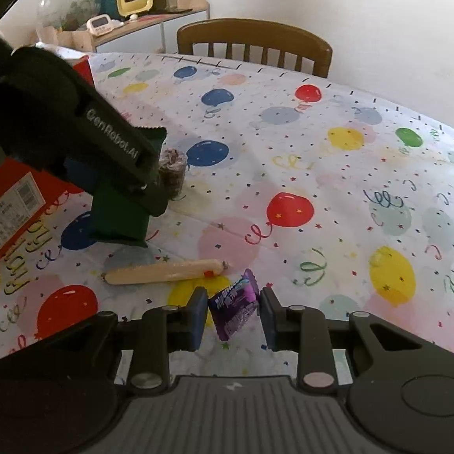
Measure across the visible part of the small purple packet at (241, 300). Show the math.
Real size ≈ 2.6 cm
Edges: (214, 323), (258, 288)
Size in the image = √((258 − 214)² + (323 − 288)²) = 56 px
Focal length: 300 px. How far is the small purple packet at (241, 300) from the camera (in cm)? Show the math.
Depth = focal length × real size / size in the image = 300 × 2.6 / 56 = 13.9 cm
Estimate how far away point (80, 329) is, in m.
0.075
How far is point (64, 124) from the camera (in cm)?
8.7
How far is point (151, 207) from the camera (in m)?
0.177
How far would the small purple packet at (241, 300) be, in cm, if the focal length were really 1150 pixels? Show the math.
Depth = focal length × real size / size in the image = 1150 × 2.6 / 56 = 53.4 cm
